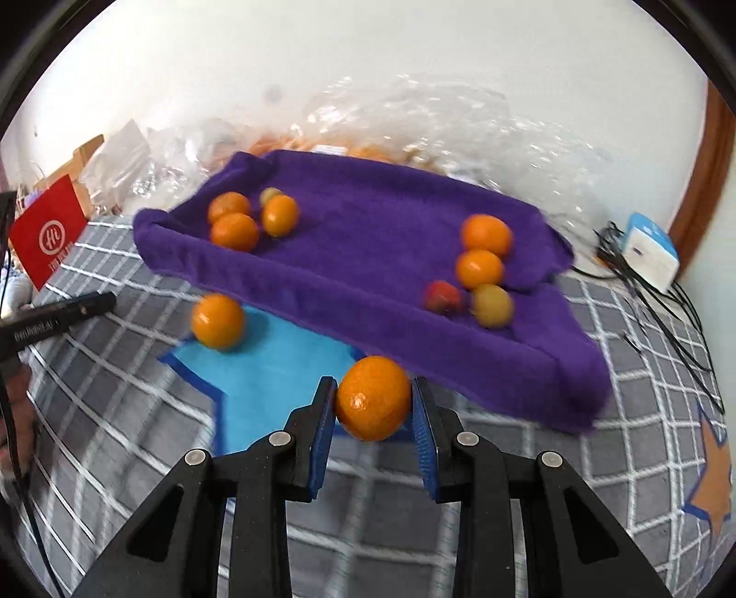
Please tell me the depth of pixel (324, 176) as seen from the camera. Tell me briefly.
Maybe 30.2 centimeters.
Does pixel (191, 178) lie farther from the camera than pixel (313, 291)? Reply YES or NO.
YES.
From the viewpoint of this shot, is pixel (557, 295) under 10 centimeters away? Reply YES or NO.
NO.
